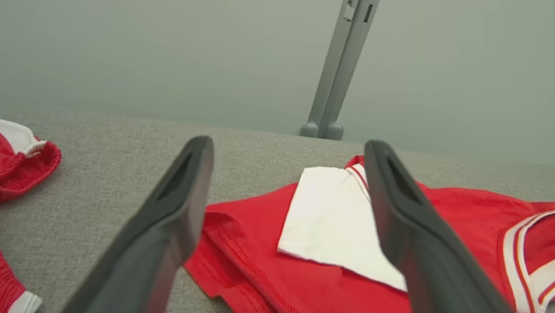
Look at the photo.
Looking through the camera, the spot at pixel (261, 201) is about 31.8 centimetres away.
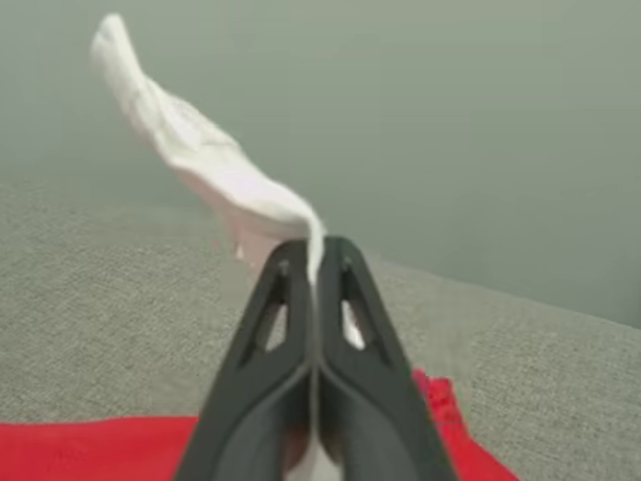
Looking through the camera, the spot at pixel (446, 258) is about 62.0 centimetres away.
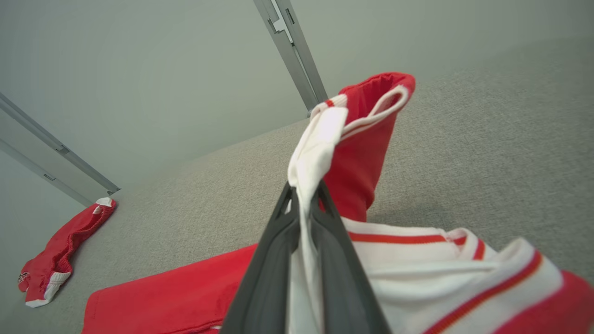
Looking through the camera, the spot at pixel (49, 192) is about 73.0 centimetres away.
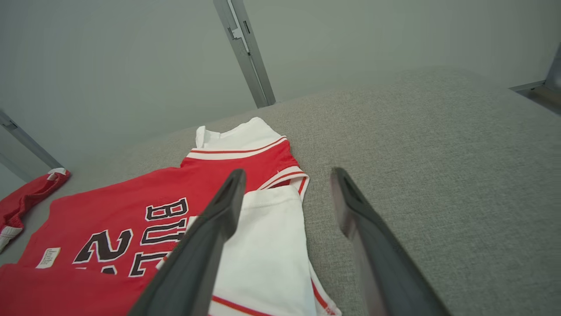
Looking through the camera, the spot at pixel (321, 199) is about 21.2 centimetres away.
